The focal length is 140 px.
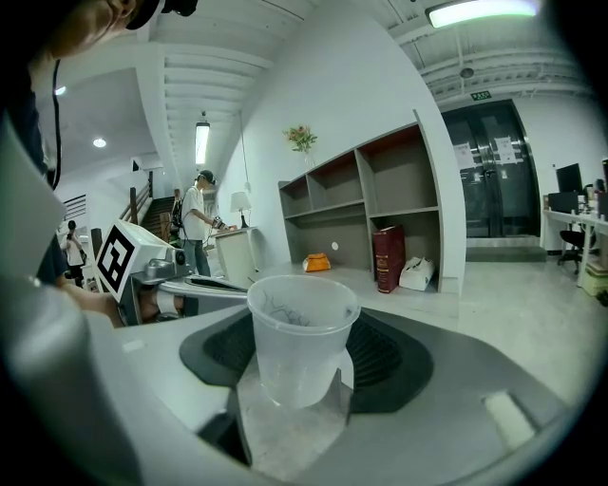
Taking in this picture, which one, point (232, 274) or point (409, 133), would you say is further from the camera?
point (232, 274)

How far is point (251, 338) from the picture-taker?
77 millimetres

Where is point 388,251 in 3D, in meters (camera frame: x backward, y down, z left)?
(-0.436, 0.038, -0.277)

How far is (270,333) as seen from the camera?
61 mm

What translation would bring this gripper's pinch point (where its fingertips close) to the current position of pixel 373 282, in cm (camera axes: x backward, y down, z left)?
(-44.5, 12.6, -29.6)

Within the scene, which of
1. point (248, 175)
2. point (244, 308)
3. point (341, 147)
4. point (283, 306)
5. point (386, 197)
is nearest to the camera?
point (244, 308)

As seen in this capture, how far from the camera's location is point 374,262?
21.67 inches

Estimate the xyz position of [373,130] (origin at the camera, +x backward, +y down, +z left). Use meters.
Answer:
(-0.524, -0.498, -0.316)

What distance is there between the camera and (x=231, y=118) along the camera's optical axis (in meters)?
1.74

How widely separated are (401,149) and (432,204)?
25.5 centimetres

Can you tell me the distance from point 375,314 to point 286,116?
137.5 centimetres

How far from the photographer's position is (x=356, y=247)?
738mm

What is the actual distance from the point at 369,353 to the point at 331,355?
0.073 ft

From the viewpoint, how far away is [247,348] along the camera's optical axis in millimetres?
72

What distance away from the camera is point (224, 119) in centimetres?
171.1

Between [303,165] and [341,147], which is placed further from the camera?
[303,165]

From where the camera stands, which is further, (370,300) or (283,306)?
(370,300)

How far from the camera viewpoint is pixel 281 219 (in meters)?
1.30

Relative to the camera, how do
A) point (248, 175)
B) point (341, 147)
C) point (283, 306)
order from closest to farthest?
1. point (283, 306)
2. point (341, 147)
3. point (248, 175)

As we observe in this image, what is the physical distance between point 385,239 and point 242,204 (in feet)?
4.33

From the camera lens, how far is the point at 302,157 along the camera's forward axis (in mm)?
925

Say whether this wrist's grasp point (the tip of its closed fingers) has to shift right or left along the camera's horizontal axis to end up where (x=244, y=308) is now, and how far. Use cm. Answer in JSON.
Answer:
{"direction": "left", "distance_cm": 2.8}

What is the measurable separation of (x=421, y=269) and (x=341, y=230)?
45.6 cm

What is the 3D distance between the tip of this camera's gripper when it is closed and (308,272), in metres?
0.71

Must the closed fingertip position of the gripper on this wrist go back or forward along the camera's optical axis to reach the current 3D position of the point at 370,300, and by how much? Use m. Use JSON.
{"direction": "forward", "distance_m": 0.330}

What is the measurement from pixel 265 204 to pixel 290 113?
2.976ft

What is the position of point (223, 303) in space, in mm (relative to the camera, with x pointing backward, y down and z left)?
(-122, 62, 78)
